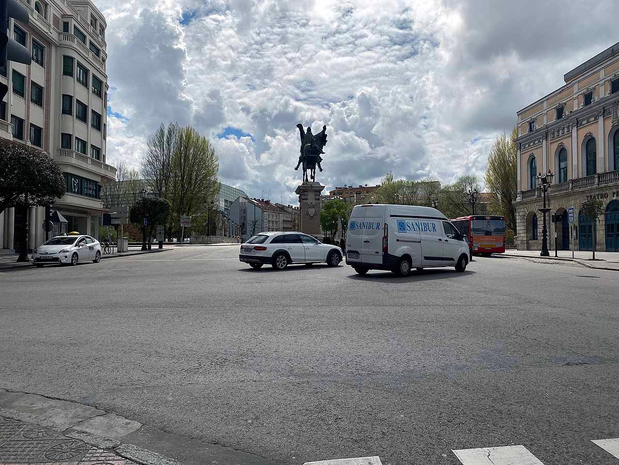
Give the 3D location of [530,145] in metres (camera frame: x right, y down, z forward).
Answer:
(22.29, -8.76, 50.09)

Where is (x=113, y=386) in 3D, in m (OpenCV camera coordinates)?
(-1.85, 1.46, 4.70)

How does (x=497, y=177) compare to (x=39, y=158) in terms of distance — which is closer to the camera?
(x=39, y=158)

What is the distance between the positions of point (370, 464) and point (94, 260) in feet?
85.5

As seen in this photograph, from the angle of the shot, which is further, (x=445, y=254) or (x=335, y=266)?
(x=335, y=266)

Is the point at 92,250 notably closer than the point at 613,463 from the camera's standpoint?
No

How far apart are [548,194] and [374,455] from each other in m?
47.5

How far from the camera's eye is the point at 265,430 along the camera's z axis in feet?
12.1

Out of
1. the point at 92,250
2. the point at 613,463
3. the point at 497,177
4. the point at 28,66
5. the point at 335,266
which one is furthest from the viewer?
the point at 497,177

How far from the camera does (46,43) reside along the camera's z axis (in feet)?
121

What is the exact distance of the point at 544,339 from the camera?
22.1 feet

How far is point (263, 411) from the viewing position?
4.06 metres

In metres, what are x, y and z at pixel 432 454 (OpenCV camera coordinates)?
(0.81, 1.46, 3.27)

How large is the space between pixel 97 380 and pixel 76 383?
7.3 inches

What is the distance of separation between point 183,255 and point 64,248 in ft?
37.3

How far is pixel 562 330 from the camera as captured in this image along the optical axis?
24.2ft

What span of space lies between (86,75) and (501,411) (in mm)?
45818

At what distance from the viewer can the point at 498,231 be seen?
36000mm

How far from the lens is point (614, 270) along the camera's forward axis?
20547 millimetres

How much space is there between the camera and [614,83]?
37.1 meters

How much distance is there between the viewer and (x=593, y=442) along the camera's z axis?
11.4ft

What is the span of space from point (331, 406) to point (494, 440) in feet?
4.27

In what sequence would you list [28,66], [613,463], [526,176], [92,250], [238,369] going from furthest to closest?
[526,176], [28,66], [92,250], [238,369], [613,463]
